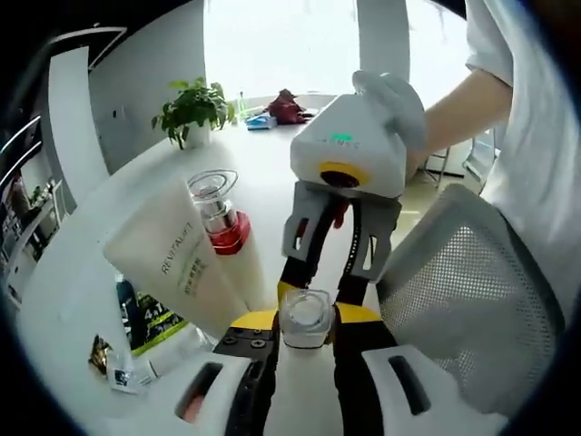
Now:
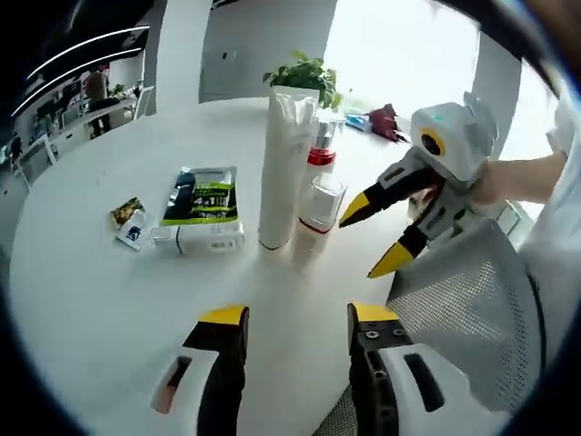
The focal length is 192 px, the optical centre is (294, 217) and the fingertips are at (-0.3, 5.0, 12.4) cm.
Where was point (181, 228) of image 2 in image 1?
[152, 359]
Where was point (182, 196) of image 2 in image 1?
[132, 314]
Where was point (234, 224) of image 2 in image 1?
[193, 331]
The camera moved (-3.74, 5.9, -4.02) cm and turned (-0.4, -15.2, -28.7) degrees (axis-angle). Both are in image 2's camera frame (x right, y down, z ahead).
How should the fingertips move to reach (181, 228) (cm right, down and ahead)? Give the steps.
In image 1: (152, 359)
Lens distortion: too large to triangulate
Depth by eye: about 20.5 cm
Right of the camera: about -13.7 cm
Down from the camera: about 1.2 cm
Offset = (right, down, depth) - fingertips = (-13.7, 1.2, 20.5) - (-0.3, 5.0, 12.4) = (-13.4, -3.8, 8.1) cm
Between the fingers? no
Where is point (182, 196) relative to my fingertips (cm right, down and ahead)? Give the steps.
In image 1: (132, 314)
Lens distortion: too large to triangulate
Depth by eye: about 28.1 cm
Right of the camera: about -18.6 cm
Down from the camera: about -3.6 cm
Offset = (right, down, depth) - fingertips = (-18.6, -3.6, 28.1) - (-0.3, 5.0, 12.4) = (-18.3, -8.6, 15.7) cm
Between the fingers? no
